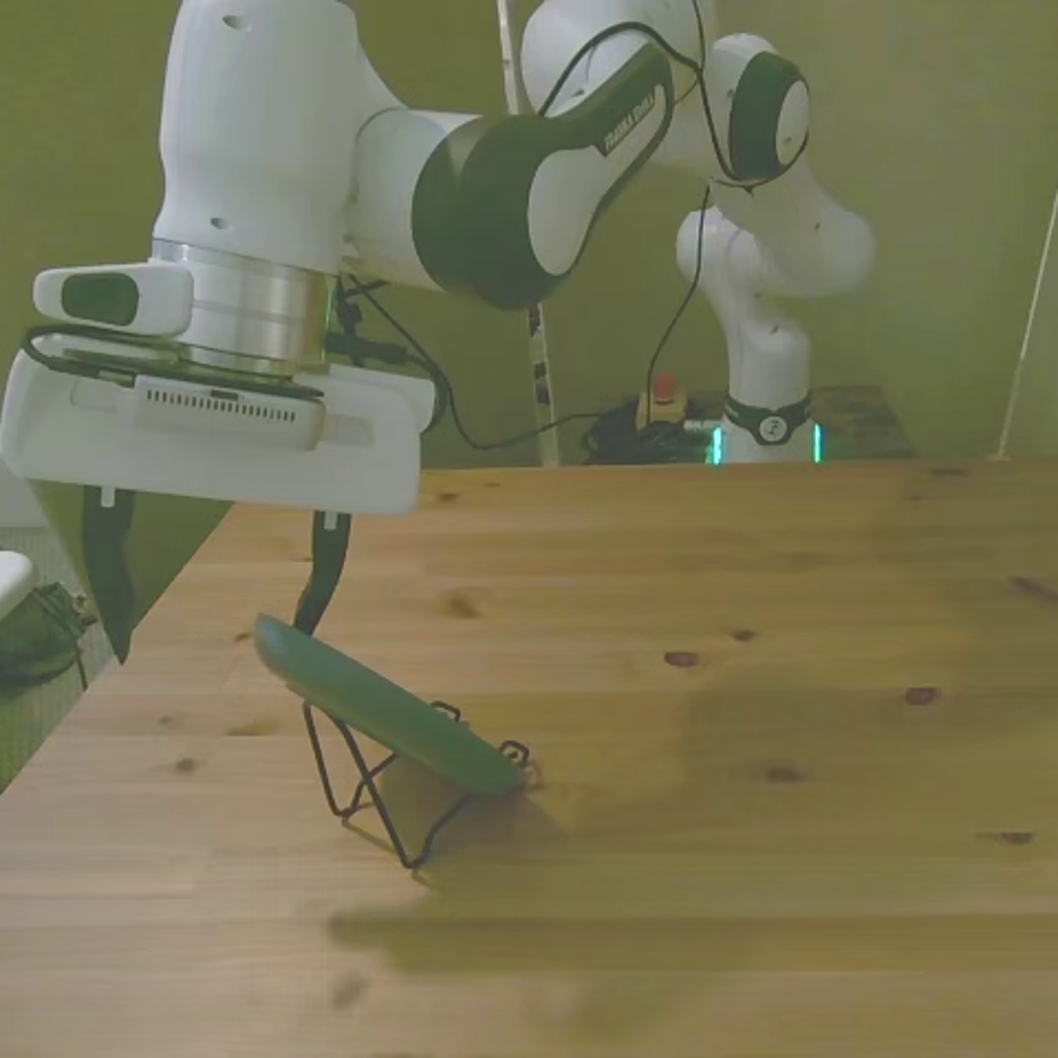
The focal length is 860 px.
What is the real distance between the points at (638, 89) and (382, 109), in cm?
15.4
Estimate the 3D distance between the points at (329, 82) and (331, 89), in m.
0.003
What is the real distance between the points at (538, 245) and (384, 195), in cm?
8.6
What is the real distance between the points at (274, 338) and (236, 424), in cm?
5.5
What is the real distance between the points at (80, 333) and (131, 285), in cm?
3.4
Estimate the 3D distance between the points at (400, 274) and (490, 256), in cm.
7.7
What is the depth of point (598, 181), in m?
0.488
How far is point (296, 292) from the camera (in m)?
0.419
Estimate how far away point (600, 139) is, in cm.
48.3
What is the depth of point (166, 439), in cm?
43.3
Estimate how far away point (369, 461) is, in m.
0.469
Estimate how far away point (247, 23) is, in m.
0.380
